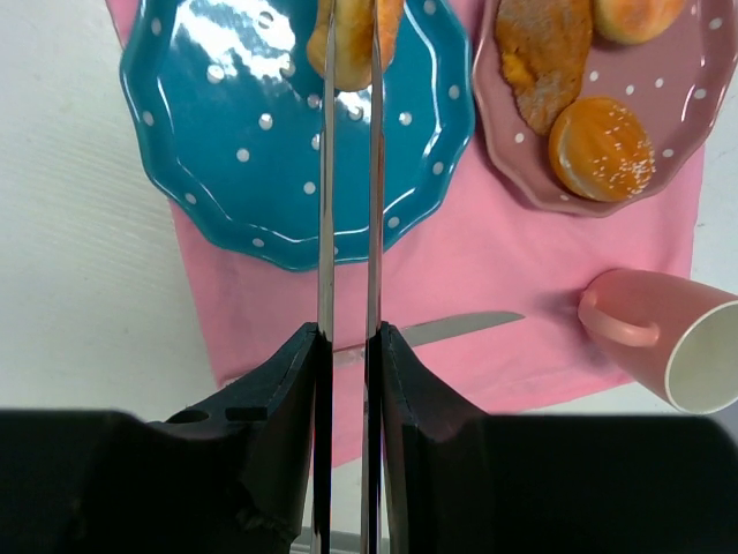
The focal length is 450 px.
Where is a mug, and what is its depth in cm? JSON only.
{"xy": [667, 328], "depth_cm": 28.3}
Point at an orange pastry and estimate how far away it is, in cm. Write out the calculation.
Pixel: (601, 150)
Endpoints: (549, 150), (653, 150)
Size in pixels = 653 − 549 = 104 px
Actual size ≈ 6.2 cm
Distance from the camera = focal length × actual size / size in pixels = 450 × 6.2 / 104 = 26.8 cm
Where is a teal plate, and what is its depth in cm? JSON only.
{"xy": [224, 89], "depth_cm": 25.5}
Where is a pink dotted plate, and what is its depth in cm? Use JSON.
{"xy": [672, 80], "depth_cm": 31.8}
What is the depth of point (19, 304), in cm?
27.7
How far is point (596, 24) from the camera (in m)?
0.27
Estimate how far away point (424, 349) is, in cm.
35.0
